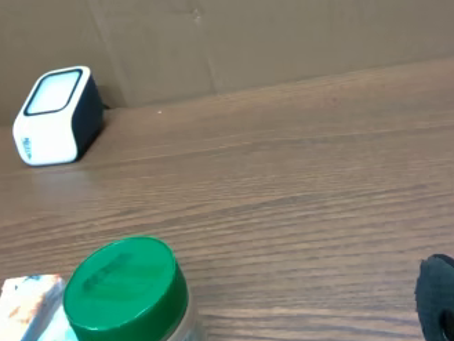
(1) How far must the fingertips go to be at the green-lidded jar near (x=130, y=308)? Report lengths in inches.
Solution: Distance is 6.0 in.
